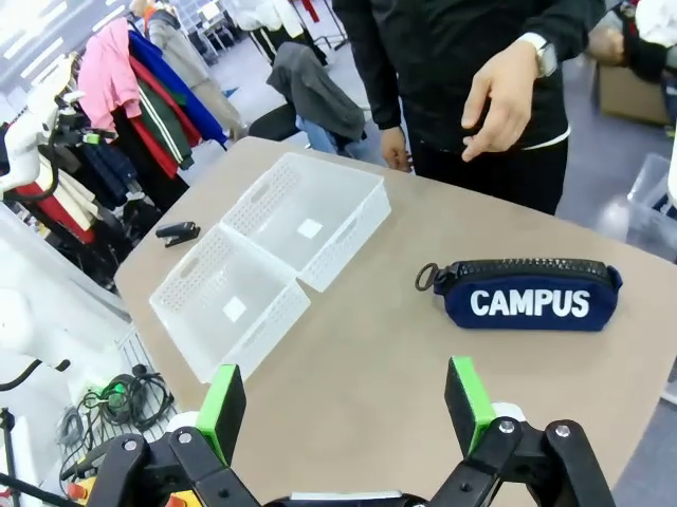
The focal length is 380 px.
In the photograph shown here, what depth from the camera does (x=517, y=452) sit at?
0.084 meters

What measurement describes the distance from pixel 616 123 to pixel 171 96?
7.976 ft

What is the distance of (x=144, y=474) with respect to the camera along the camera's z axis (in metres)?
0.081

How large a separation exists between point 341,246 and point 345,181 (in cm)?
15.7

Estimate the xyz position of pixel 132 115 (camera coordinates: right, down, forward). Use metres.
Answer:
(-1.033, -0.727, 1.634)

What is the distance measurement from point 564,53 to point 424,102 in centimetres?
32.2

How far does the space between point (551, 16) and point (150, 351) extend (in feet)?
3.054

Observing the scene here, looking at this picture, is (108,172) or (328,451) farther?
(108,172)

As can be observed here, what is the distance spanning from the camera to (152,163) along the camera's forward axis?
1.920 m

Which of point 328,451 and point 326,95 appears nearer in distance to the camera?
point 328,451

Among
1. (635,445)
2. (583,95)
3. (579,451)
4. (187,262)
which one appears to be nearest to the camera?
(579,451)

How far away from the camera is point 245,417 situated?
0.539m

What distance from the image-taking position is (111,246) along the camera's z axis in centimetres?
275.0

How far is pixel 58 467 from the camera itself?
92.0cm

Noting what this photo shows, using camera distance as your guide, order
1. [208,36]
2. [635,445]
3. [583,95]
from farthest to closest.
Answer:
[208,36] > [583,95] > [635,445]

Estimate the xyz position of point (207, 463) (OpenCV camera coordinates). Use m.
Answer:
(-0.032, 0.049, 0.081)

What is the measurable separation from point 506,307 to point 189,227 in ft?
2.453

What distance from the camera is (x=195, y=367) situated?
1.775ft

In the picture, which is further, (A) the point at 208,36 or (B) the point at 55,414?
(A) the point at 208,36

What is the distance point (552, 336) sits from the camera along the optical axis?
417 mm

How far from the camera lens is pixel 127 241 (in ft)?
10.187

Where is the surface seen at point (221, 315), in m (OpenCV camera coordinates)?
(-0.222, 0.103, 0.696)

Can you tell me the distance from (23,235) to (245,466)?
6.623ft
